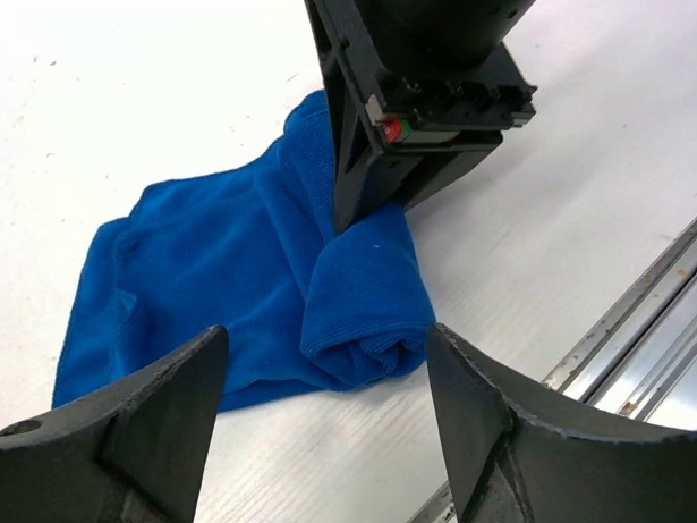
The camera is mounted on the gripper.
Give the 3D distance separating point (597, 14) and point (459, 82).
~9.4 inches
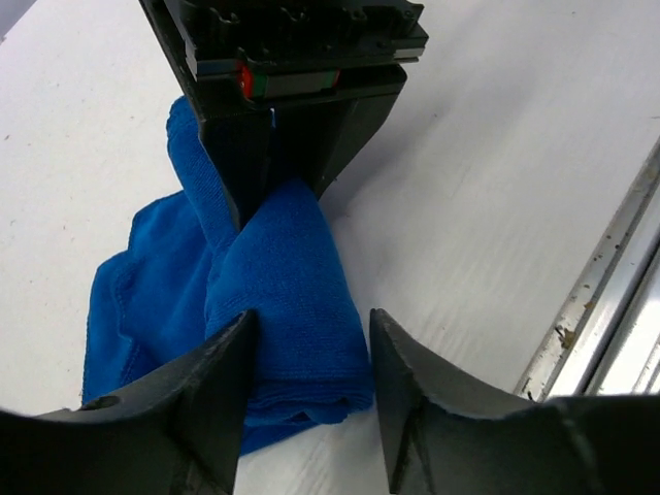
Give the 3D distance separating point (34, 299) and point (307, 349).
~9.6 inches
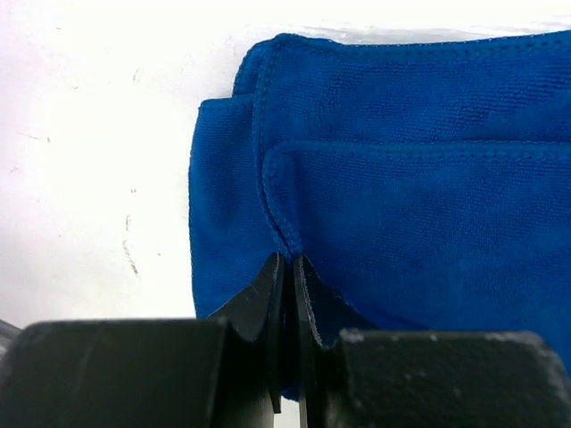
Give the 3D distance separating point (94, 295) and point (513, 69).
~10.6 inches
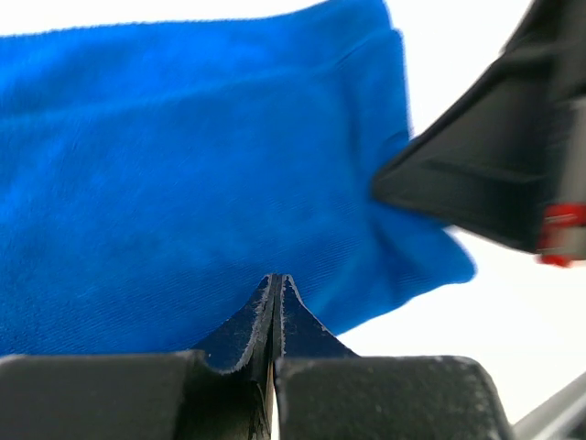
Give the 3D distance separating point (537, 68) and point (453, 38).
~6.5 inches
